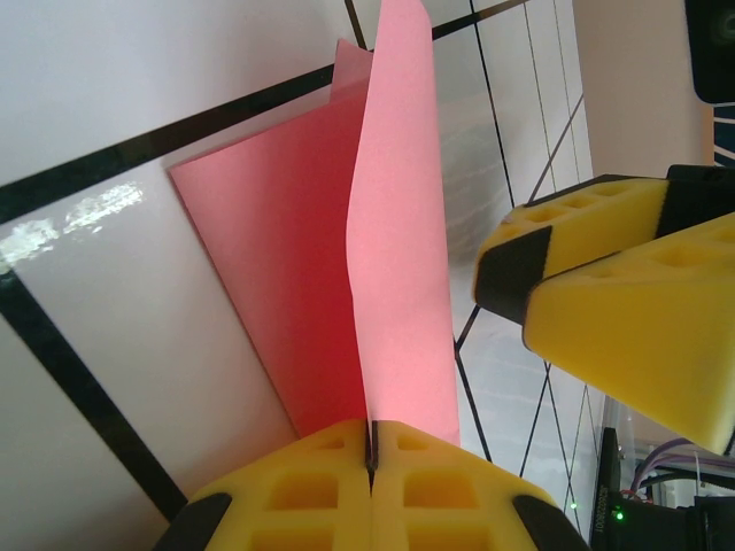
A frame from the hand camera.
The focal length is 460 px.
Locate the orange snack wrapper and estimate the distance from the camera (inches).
not in this picture
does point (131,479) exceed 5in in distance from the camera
no
